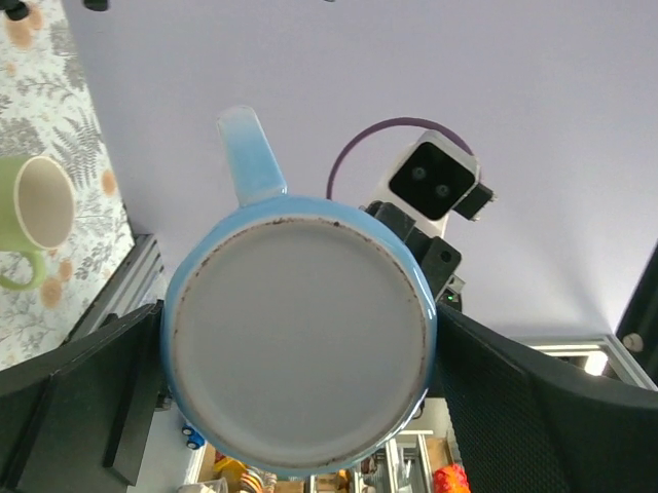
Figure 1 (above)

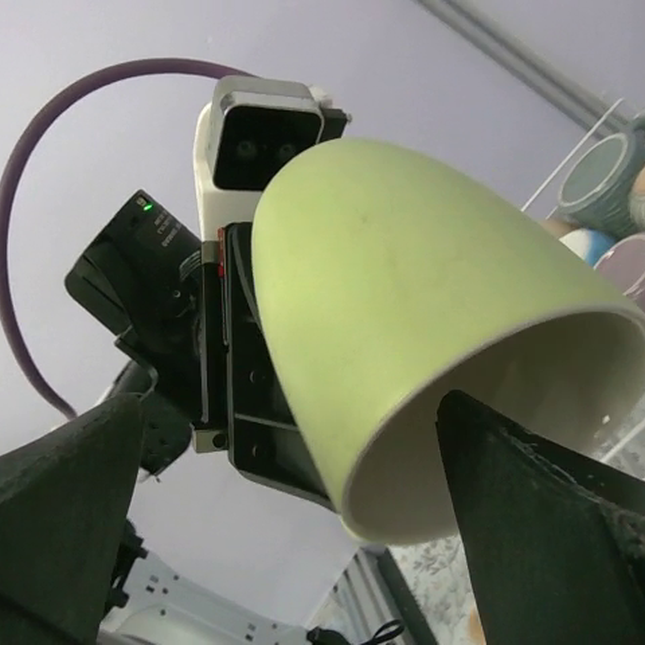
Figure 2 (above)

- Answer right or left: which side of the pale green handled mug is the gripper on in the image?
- left
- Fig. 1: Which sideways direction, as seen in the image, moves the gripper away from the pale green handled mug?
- right
